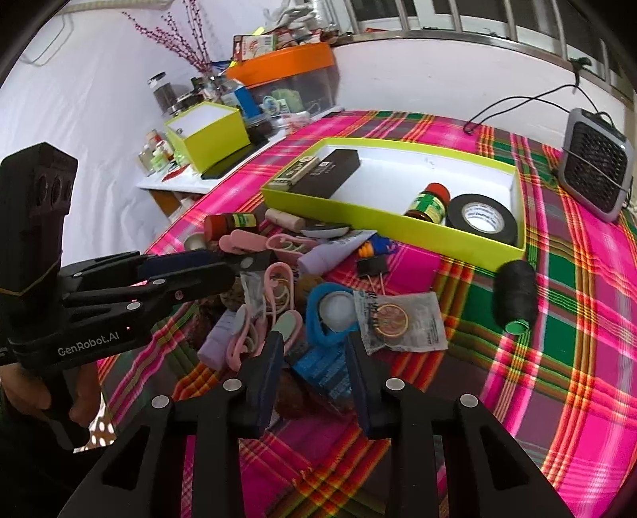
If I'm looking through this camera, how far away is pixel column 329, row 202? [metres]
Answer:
0.22 metres
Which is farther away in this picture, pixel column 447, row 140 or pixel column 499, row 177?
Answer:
Pixel column 447, row 140
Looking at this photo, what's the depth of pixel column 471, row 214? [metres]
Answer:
0.19 metres
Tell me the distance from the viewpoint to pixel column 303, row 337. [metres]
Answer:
0.16 metres
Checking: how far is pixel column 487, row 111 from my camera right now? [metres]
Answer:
0.40 metres
